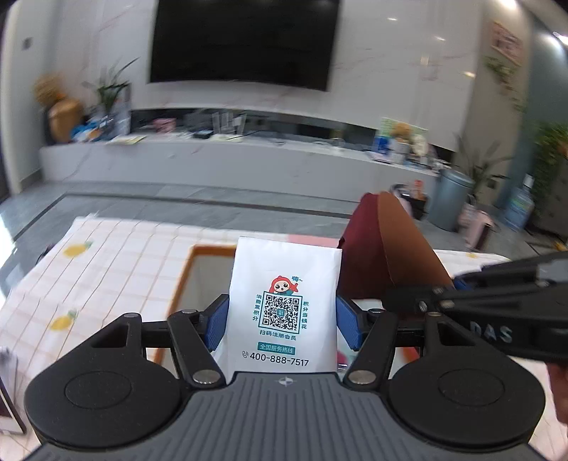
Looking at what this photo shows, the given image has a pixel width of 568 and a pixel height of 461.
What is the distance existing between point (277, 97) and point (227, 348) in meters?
1.73

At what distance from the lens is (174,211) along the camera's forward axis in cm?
134.6

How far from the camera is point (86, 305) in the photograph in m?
0.29

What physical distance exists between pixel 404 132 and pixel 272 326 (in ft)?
6.16

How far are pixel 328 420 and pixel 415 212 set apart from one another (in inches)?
58.86

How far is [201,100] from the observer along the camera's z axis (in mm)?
1545

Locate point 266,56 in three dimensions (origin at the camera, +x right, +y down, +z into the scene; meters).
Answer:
(-0.114, -1.084, 1.324)

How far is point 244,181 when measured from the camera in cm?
161.5

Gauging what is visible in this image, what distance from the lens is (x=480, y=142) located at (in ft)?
5.47

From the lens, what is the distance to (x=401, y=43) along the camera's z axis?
1305mm

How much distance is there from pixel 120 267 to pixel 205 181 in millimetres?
1313

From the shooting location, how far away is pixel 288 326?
13.1cm

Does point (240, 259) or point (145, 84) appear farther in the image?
point (145, 84)

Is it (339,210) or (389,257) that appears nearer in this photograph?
(389,257)

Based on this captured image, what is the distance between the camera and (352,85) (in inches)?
59.35

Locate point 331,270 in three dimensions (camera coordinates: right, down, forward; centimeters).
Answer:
(2.7, 1.9, 15.1)

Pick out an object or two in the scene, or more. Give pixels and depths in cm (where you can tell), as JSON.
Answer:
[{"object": "long white TV bench", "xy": [249, 160], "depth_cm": 154.4}, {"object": "pouch", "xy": [391, 255], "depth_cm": 13.0}, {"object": "white tissue pack", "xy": [284, 277], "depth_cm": 14.7}, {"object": "orange-rimmed box", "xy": [192, 262]}]
